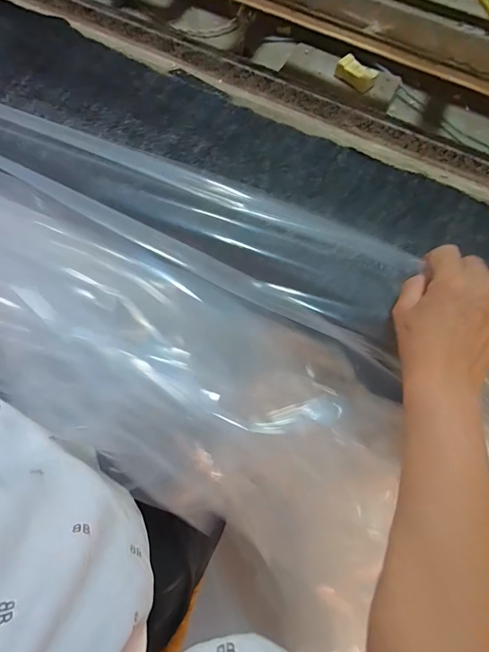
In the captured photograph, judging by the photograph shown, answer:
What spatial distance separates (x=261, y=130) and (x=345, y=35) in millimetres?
125

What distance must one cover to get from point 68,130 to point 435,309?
1.192 feet

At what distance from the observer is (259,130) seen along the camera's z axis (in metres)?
0.42

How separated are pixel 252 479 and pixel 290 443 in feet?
0.22

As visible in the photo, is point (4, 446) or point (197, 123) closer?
point (4, 446)

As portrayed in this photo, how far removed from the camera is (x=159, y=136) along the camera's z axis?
40.6 centimetres

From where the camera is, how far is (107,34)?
18.01 inches

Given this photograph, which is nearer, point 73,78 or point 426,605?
point 426,605

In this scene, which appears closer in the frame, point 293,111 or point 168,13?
point 293,111

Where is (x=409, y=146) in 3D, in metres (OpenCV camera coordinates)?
(0.202, -0.222, 0.415)

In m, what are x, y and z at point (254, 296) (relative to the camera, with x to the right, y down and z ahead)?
(0.010, -0.032, 0.361)

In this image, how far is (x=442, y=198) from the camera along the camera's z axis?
15.79 inches

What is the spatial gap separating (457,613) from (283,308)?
258mm

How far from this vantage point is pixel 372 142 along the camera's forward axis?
16.89 inches

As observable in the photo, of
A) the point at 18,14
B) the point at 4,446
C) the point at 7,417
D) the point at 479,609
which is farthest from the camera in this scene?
the point at 18,14

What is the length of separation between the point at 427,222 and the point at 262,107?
25.3cm

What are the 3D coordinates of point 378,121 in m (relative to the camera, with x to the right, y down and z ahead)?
(0.162, -0.249, 0.407)

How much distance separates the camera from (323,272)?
1.187 ft

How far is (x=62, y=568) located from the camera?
0.672 ft

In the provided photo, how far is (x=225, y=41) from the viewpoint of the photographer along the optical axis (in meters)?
0.49

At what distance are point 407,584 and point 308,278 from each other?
0.26 meters

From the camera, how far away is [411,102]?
449 mm

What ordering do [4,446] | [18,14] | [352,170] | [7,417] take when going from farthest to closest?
[18,14], [352,170], [7,417], [4,446]
